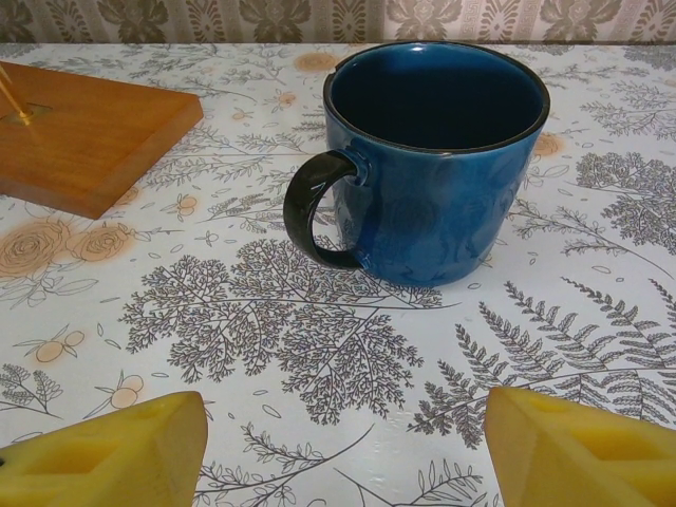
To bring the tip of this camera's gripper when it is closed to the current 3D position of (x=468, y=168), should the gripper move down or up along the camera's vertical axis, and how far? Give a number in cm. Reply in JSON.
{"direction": "up", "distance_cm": 6.5}

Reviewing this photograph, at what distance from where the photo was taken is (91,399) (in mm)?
172

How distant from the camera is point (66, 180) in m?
0.242

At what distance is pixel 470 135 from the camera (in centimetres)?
19.9

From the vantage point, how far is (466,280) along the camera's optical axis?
208mm

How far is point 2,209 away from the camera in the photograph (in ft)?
0.827

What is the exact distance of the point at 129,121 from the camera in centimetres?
28.1

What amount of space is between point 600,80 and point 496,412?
0.356 meters

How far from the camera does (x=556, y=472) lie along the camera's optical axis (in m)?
0.065

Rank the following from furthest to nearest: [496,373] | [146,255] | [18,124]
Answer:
[18,124], [146,255], [496,373]

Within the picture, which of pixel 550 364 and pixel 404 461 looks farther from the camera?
pixel 550 364

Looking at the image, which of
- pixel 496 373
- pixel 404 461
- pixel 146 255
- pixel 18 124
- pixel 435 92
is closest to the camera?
pixel 404 461

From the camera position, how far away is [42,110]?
0.295 m

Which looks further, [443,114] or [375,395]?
[443,114]

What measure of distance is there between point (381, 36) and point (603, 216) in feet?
0.917

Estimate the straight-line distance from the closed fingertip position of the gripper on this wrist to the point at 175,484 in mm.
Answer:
37

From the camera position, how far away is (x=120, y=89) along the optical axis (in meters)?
0.311

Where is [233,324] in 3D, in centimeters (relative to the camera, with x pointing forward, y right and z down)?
(19.5, -5.1, 3.4)

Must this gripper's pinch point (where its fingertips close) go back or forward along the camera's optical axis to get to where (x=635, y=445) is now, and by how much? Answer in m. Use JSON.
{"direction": "back", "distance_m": 0.025}

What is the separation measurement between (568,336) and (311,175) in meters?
0.138

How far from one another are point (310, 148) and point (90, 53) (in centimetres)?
27.9

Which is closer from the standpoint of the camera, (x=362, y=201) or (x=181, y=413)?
(x=181, y=413)

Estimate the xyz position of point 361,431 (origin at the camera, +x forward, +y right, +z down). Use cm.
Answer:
(16.2, 0.8, 7.0)

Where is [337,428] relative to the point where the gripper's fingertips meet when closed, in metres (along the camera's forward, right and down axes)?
(0.069, -0.003, 0.034)

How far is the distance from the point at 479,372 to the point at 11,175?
0.286 m

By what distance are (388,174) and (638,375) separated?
138 millimetres

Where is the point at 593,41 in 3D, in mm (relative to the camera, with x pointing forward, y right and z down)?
(396, 245, -205)
